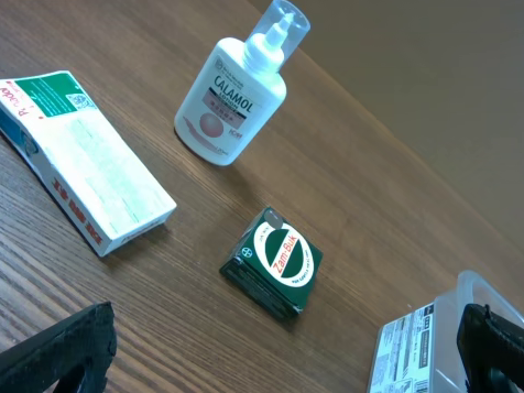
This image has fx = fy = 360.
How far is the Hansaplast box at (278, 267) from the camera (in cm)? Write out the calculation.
True size ≈ 6.4 cm
Edge pixels: (241, 237), (310, 292)
Size in the image = sqrt((310 - 241)^2 + (292 - 237)^2) = 88 px
Depth = focal length * true size / size in the image = 360 * 6.4 / 88 = 26.2 cm
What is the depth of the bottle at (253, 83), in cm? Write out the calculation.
True size ≈ 6.2 cm
Edge pixels: (208, 57), (282, 101)
Size in the image = sqrt((282 - 208)^2 + (101 - 57)^2) = 86 px
Depth = focal length * true size / size in the image = 360 * 6.2 / 86 = 26.0 cm
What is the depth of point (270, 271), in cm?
24.9
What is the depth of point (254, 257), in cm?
24.8
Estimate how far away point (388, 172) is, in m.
0.521
